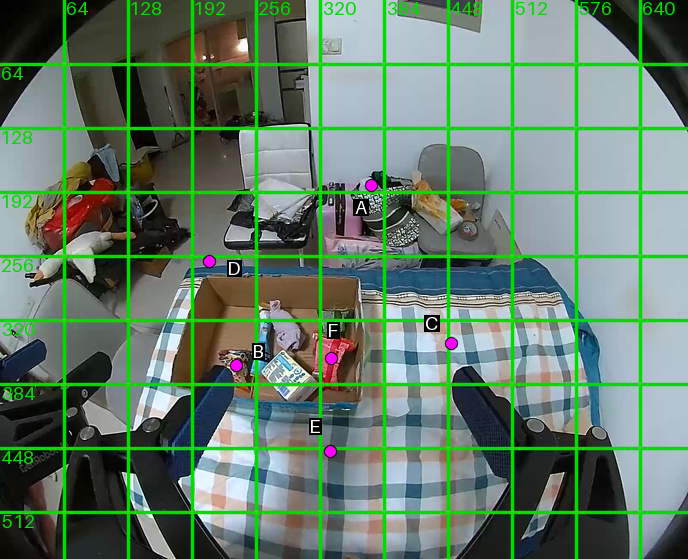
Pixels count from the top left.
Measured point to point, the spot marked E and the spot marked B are 23.4 cm apart.
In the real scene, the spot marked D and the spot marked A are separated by 123.6 cm, point to point.
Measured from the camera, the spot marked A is 124.3 cm away.
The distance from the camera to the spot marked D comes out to 171.7 cm.
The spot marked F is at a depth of 46.3 cm.
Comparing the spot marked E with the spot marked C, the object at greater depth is the spot marked C.
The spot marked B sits 45.4 cm from the camera.
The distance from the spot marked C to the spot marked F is 27.3 cm.
